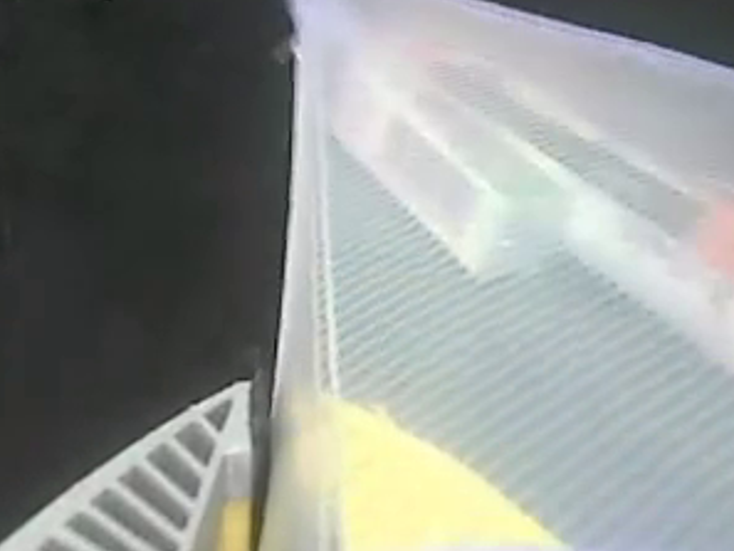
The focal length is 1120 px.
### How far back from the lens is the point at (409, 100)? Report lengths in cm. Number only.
24.2

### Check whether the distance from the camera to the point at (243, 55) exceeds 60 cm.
no

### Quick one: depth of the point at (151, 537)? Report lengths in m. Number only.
0.107

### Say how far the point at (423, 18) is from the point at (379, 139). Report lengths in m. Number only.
0.034

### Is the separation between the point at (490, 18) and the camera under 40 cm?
yes

